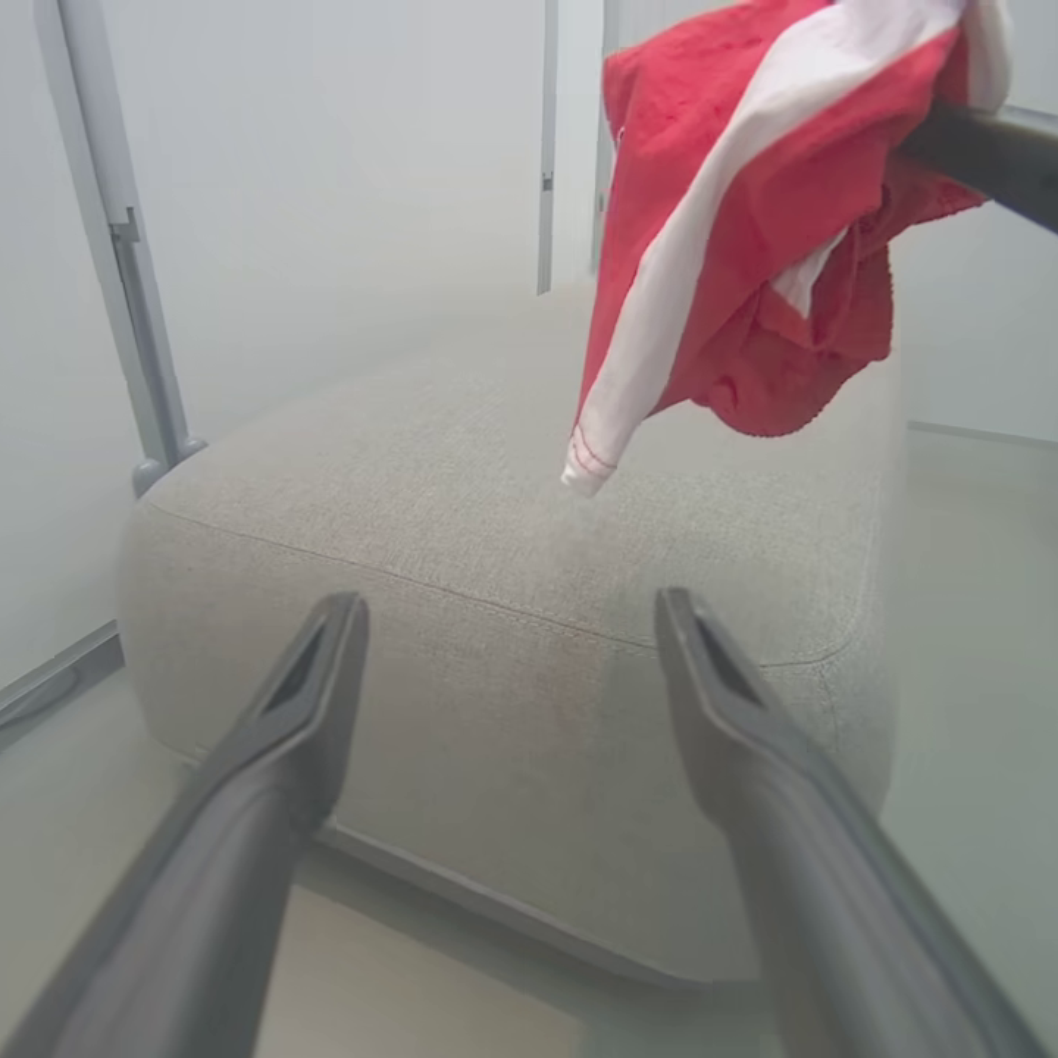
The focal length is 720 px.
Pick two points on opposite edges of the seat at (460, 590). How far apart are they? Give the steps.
Actual span ≈ 51.1 cm
Endpoints: (134, 507), (897, 703)
Apparent span = √((897 − 134)² + (703 − 507)²) = 788 px
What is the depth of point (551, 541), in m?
0.415
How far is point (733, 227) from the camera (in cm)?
18.6
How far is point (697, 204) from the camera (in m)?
0.182
